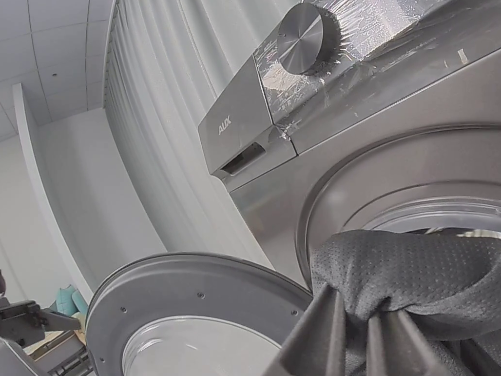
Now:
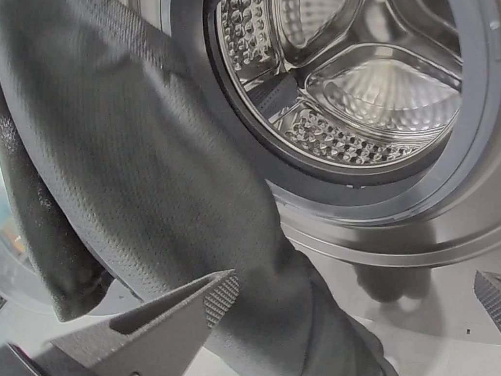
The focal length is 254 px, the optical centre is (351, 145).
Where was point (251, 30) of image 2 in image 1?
hidden
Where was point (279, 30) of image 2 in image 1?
hidden
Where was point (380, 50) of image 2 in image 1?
hidden
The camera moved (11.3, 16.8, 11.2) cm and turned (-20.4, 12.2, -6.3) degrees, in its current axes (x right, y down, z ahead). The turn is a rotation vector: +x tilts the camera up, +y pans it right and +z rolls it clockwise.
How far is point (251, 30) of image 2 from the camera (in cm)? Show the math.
Same point in image 1: hidden, so can't triangulate
Estimated depth: about 46.5 cm
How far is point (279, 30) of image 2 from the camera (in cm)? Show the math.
Same point in image 1: hidden, so can't triangulate
Estimated depth: about 51.3 cm
